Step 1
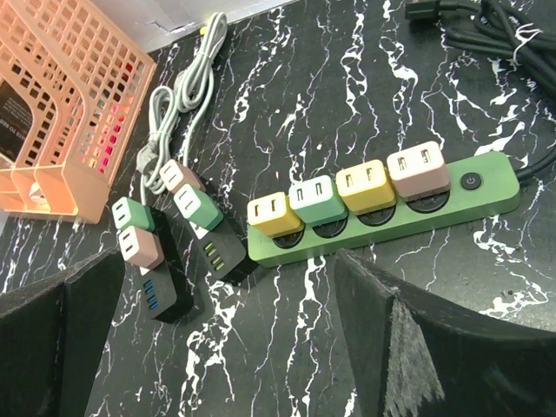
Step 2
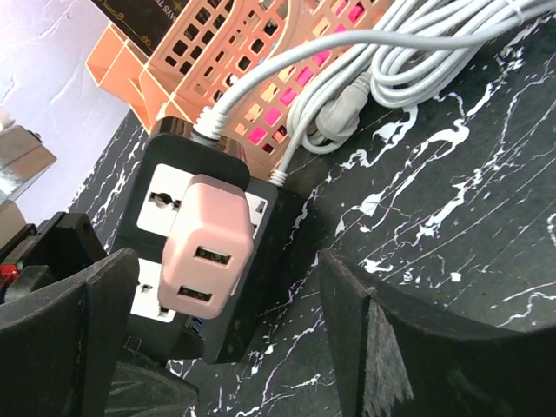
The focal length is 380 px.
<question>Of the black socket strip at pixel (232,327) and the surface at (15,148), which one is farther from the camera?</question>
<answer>black socket strip at pixel (232,327)</answer>
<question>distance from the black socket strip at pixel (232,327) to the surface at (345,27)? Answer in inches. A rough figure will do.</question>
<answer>10</answer>
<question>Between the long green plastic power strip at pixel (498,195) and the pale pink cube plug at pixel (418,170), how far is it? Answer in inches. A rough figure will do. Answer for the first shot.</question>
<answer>3</answer>
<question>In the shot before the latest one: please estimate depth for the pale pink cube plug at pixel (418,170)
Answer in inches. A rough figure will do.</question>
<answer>12</answer>
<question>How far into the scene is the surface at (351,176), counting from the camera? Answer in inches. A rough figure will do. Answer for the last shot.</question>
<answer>12</answer>
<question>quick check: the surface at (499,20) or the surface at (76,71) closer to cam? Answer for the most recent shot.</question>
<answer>surface at (499,20)</answer>
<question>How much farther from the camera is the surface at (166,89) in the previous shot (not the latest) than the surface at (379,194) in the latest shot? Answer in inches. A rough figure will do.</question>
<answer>11</answer>
